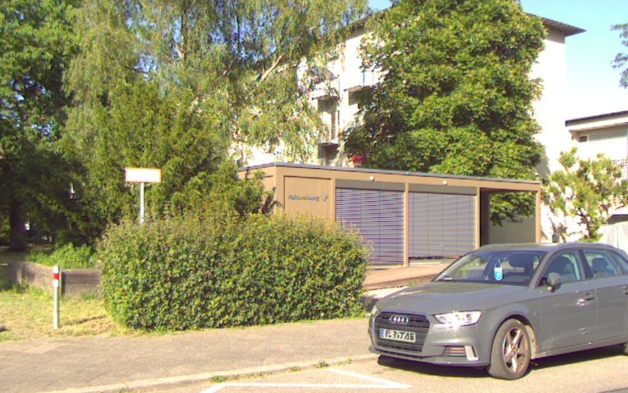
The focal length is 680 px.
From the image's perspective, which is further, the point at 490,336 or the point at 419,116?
the point at 419,116

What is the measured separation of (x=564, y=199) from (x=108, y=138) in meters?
28.7

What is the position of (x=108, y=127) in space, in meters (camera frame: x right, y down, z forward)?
(-5.09, -1.63, 16.42)

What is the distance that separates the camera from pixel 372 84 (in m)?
32.7

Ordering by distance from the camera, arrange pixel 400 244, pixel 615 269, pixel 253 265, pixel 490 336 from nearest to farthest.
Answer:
1. pixel 490 336
2. pixel 615 269
3. pixel 253 265
4. pixel 400 244

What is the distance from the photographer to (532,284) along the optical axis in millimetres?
7790

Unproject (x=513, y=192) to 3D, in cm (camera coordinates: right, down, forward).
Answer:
(846, -15, 3001)

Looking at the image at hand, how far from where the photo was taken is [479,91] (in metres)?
28.5

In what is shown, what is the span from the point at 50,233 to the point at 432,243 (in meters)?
11.2

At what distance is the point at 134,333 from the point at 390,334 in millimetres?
3950

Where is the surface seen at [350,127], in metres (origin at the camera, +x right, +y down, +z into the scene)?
(1.60, -3.04, 31.74)

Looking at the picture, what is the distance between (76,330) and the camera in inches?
363

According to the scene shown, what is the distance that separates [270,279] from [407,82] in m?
22.1

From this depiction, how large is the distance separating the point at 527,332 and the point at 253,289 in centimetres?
463

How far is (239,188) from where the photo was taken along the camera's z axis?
1710 centimetres

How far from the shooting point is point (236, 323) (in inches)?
416

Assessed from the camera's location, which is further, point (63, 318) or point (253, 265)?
point (253, 265)

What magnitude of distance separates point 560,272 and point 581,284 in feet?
1.75

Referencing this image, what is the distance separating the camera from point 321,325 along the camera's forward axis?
10.4m

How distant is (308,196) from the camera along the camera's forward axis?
18.3 m

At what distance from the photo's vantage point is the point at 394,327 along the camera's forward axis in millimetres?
7455

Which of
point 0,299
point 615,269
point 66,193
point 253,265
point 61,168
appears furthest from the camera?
point 61,168

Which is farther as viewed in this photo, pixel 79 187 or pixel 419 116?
pixel 419 116
